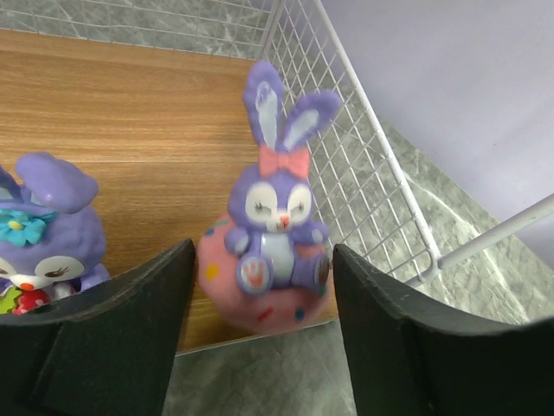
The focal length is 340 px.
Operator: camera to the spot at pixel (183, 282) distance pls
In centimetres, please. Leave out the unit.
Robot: 13.5
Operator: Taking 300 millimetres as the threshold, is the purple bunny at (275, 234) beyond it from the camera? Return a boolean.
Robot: false
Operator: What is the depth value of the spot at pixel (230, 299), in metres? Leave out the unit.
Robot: 0.132
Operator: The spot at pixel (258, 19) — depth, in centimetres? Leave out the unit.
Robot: 30.4
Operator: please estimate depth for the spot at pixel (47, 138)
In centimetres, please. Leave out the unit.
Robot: 16.5
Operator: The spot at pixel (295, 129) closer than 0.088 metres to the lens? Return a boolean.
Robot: false
